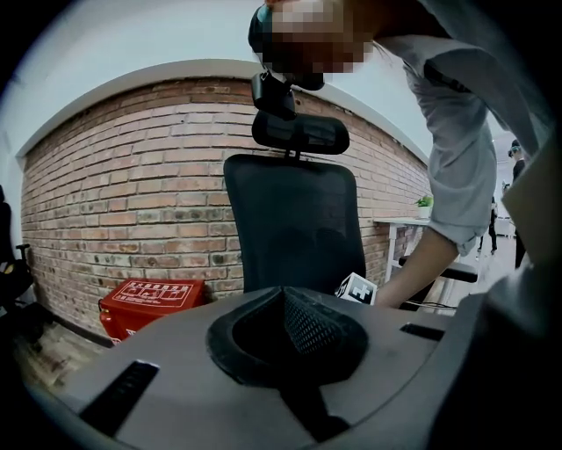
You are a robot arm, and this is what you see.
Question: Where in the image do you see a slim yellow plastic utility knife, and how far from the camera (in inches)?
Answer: No slim yellow plastic utility knife in view, so I can't say.

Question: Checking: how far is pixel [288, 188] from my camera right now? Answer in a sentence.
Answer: It's about 17.3 inches away.

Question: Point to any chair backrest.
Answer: [290, 220]

